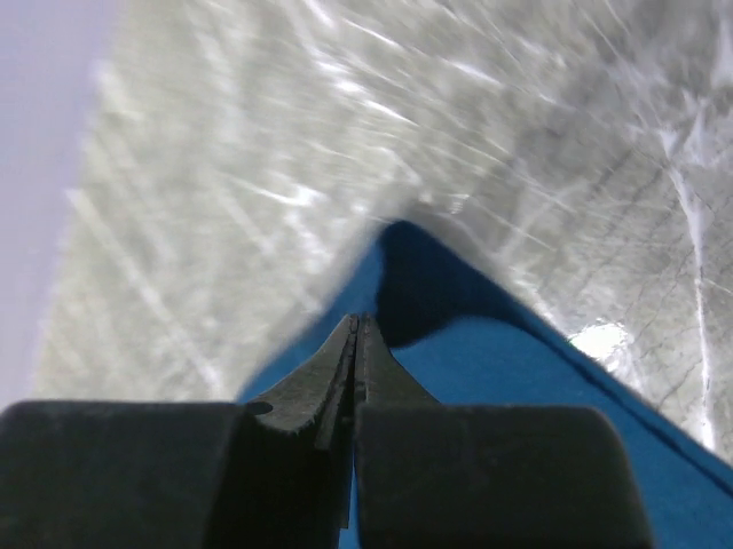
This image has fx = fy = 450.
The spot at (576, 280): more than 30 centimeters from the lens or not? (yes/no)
No
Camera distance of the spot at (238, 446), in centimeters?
It's 3.4 centimeters away.
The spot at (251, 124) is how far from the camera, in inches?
Around 8.8 inches.
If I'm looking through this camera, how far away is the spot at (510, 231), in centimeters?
Roughly 19.0 centimeters from the viewpoint.
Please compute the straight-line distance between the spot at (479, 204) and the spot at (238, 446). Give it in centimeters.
Just about 17.1 centimeters.
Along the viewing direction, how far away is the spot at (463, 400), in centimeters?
Roughly 23.5 centimeters.
